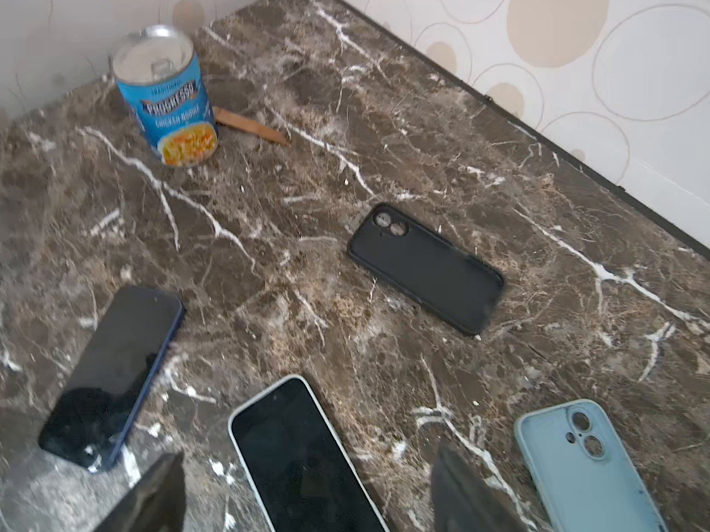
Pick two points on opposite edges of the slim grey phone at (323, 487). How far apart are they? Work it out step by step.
Physical span ≈ 7.4 cm
Endpoints: (267, 517), (354, 471)
Span in the image = sqrt((354 - 267)^2 + (517 - 471)^2) = 98 px
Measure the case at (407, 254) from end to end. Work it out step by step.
Physical span ≈ 15.2 cm
Endpoints: (361, 224), (493, 311)
Span in the image = sqrt((493 - 361)^2 + (311 - 224)^2) = 158 px
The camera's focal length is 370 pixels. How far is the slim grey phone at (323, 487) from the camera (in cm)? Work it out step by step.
Distance from the camera = focal length * physical span / span in the image = 370 * 7.4 / 98 = 27.9 cm
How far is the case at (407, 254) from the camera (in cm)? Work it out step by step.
Distance from the camera = focal length * physical span / span in the image = 370 * 15.2 / 158 = 35.6 cm
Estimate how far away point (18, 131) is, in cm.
48.1
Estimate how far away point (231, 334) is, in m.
0.350
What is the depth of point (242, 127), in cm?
46.8
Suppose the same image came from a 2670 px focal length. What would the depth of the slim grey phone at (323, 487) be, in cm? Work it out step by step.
Distance from the camera = focal length * physical span / span in the image = 2670 * 7.4 / 98 = 201.6 cm
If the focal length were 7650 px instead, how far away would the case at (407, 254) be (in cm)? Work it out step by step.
Distance from the camera = focal length * physical span / span in the image = 7650 * 15.2 / 158 = 735.9 cm
